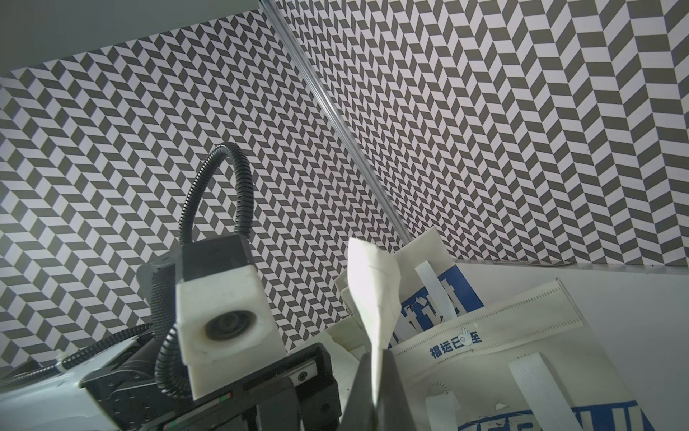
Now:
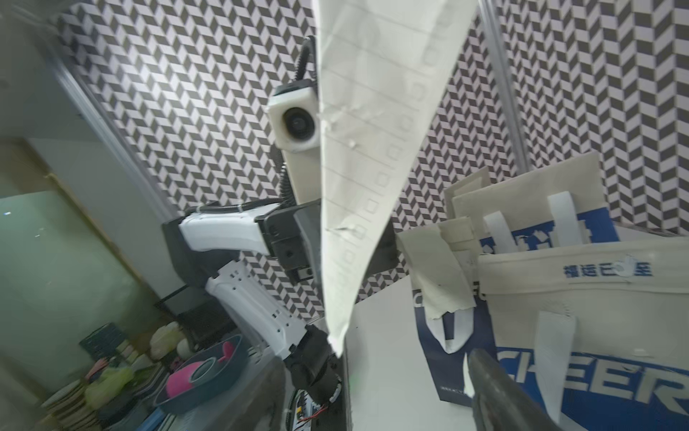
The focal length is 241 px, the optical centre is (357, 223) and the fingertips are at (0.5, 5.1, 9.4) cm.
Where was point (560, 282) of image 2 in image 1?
[432, 364]
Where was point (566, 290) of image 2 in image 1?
[438, 370]
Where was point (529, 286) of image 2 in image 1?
[416, 374]
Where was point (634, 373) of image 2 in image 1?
[504, 426]
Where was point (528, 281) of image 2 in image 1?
[414, 370]
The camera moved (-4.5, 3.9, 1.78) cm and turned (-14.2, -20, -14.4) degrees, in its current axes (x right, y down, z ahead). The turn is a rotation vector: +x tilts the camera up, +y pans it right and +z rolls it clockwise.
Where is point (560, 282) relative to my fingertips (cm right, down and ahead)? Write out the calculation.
Match in image 1: (432, 364)
Lens distortion: small
With the camera's turn undone = (432, 364) rotated by (14.2, 20, 14.4) degrees = (488, 332)
Shift in x = 488 - 560 = -72 px
Pixels from centre = 488 - 357 = 131 px
Depth = (focal length × move right - pixels from centre × move ahead) / shift = (241 × (-4.5) - 131 × 1.78) / (-72) = (-1084.5 - 233.18) / (-72) = -1317.68 / (-72) = 18.3 cm
Right of the camera ≈ 15.4 cm
Down from the camera ≈ 4.2 cm
From the fingertips = (right, down, depth) - fingertips = (15.4, 4.2, 18.3) - (0.5, 5.1, 9.4) = (14.9, -0.9, 8.9) cm
Between the fingers? no
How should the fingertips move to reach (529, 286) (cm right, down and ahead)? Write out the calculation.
Match in image 1: (416, 374)
Lens distortion: small
With the camera's turn undone = (416, 374) rotated by (14.2, 20, 14.4) degrees = (467, 333)
Shift in x = 467 - 529 = -62 px
Pixels from centre = 467 - 357 = 110 px
Depth = (focal length × move right - pixels from centre × move ahead) / shift = (241 × (-4.5) - 110 × 1.78) / (-62) = (-1084.5 - 195.8) / (-62) = -1280.3 / (-62) = 20.6 cm
Right of the camera ≈ 14.6 cm
Down from the camera ≈ 5.0 cm
From the fingertips = (right, down, depth) - fingertips = (14.6, 5.0, 20.6) - (0.5, 5.1, 9.4) = (14.1, -0.1, 11.2) cm
Between the fingers? no
